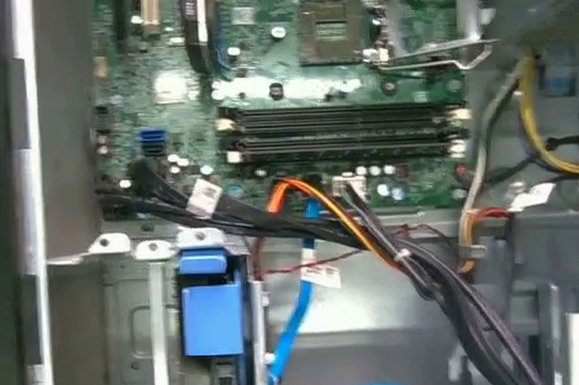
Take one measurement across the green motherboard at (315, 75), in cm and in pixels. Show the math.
Actual size: about 24.5 cm
Edge pixels: (94, 75), (462, 75)
Size in pixels = 462 - 94 = 368 px
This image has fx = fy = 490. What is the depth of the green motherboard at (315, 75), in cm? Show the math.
Depth = focal length * actual size / size in pixels = 490 * 24.5 / 368 = 32.6 cm
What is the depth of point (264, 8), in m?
0.325
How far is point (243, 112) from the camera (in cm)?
31.8
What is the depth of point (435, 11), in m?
0.325
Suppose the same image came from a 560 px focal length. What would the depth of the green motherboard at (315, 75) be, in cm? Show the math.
Depth = focal length * actual size / size in pixels = 560 * 24.5 / 368 = 37.3 cm
